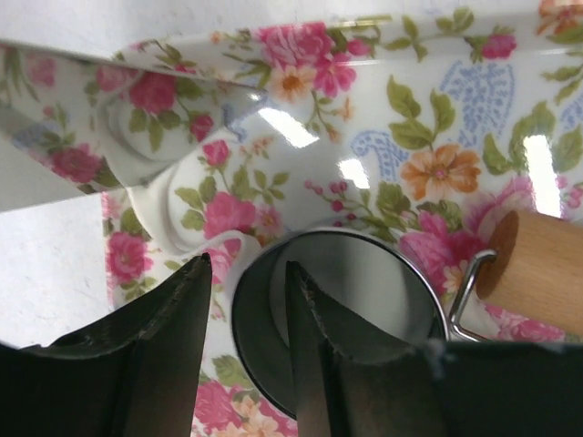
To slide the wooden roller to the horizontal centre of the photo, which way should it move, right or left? left
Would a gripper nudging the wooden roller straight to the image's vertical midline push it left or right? left
